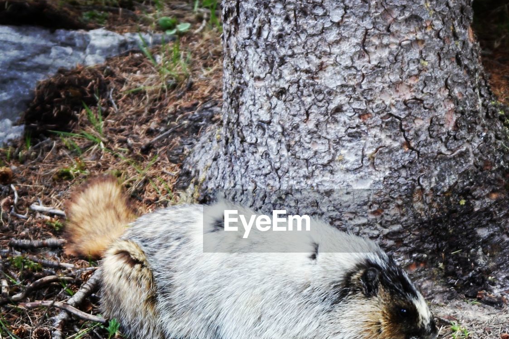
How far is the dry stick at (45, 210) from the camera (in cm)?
514.1
